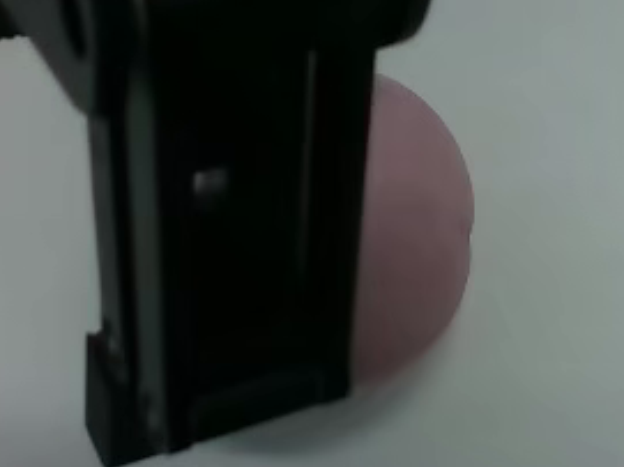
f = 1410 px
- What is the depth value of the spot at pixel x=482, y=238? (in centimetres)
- 34.1 centimetres
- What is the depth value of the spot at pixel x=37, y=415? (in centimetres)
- 34.3 centimetres
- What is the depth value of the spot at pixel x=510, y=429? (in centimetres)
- 33.4 centimetres
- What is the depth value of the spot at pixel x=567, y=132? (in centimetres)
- 34.4 centimetres
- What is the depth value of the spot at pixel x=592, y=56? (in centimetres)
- 34.6 centimetres
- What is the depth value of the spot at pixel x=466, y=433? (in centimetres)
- 33.5 centimetres
